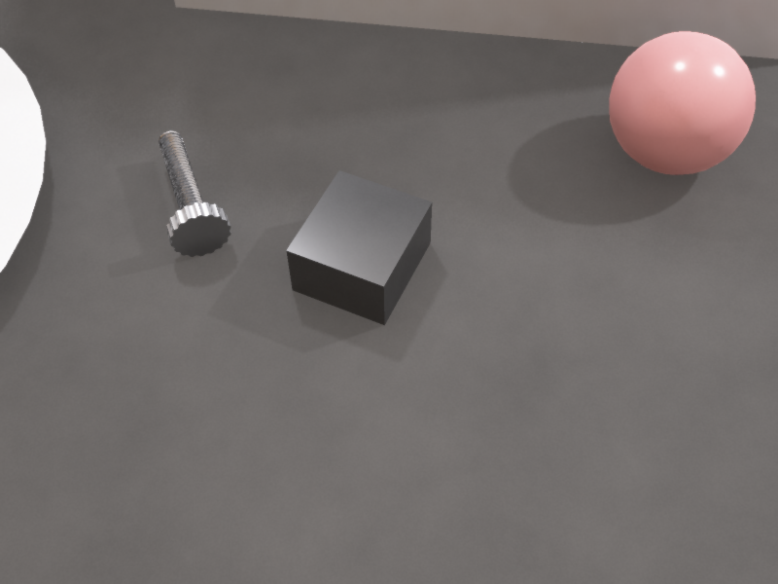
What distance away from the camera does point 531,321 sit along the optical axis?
0.376 meters

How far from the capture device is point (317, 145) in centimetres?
43.0

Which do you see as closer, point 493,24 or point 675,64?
point 675,64

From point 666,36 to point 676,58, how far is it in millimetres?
17

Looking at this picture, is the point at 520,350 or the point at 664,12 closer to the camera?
the point at 520,350

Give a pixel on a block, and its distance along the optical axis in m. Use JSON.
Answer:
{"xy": [360, 246], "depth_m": 0.365}

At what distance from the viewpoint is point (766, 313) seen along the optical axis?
377 millimetres

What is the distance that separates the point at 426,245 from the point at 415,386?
63mm

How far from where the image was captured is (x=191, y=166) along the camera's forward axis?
40.5 centimetres

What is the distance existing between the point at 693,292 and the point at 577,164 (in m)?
0.077

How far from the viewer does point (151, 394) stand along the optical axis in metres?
0.359

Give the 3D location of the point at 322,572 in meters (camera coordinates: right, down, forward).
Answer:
(-0.021, 0.090, 0.320)

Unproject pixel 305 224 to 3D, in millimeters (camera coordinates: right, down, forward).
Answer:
(-31, -25, 372)

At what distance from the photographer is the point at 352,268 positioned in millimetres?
360

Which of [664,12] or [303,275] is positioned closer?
[303,275]

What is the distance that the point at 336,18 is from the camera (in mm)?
477

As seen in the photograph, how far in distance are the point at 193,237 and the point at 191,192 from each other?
2.0cm

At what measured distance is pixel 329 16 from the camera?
476mm
